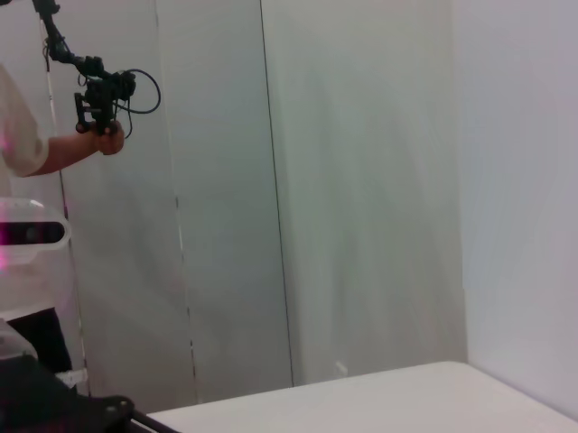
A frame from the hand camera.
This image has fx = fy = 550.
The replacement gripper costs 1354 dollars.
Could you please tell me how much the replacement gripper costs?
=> The replacement gripper costs 1354 dollars.
Which one is closer up, the wall at x=361, y=179 or the pale table at x=379, y=398?
=> The pale table.
Distance from camera: which is greater, pixel x=480, y=127 or pixel x=396, y=327?
=> Pixel x=396, y=327.
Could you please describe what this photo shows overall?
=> The photo shows a plain indoor space with pale grey and white panels behind a white surface. On the left, an arm in a light sleeve reaches toward a black device with cables. Below it is some white and black equipment.
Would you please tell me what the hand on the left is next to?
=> The hand is next to a black device with cables.
